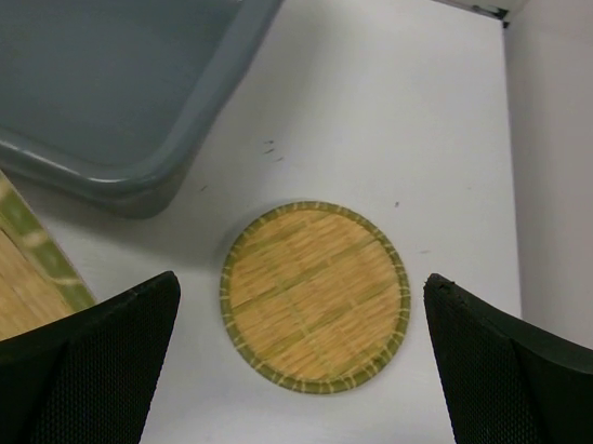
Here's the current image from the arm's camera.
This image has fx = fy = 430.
distance camera the small round tan woven plate at x=315, y=295
Measure in m. Reply in plain English. Answer: The camera is 0.394 m from the small round tan woven plate at x=315, y=295.
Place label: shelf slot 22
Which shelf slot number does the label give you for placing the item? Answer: The label gives shelf slot 22.
Quick one: pixel x=505, y=26 nearer the lens than pixel x=86, y=50? Yes or no? Answer: No
At what distance from the camera does the point at x=10, y=264 appear in m? Reply in plain English. Answer: Estimated at 0.164 m.
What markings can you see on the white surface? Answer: The white surface has a few small dark scuffs or specks on it.
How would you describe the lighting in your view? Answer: The lighting is soft and somewhat dim, with gentle shadows on the white surface.
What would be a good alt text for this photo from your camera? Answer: A round woven mat with a greenish rim lies on a white surface near a grey plastic bin, with dark gripper fingers at the lower edges.
